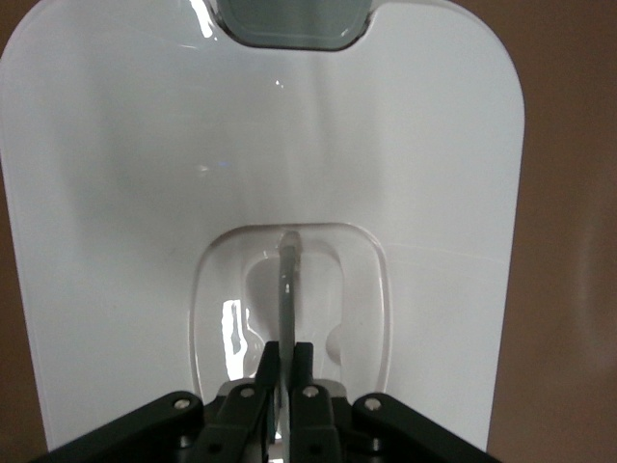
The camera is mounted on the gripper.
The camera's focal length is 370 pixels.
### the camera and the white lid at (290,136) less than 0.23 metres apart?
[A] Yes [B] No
[A] Yes

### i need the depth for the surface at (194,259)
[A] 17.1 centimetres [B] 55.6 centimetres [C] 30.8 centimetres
[A] 17.1 centimetres

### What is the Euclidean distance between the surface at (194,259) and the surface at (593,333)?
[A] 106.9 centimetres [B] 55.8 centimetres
[B] 55.8 centimetres

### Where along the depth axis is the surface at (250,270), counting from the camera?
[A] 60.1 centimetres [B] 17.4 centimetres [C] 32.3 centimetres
[B] 17.4 centimetres

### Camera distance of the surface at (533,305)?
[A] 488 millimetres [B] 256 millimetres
[A] 488 millimetres

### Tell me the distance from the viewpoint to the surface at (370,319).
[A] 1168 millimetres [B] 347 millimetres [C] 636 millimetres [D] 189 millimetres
[D] 189 millimetres

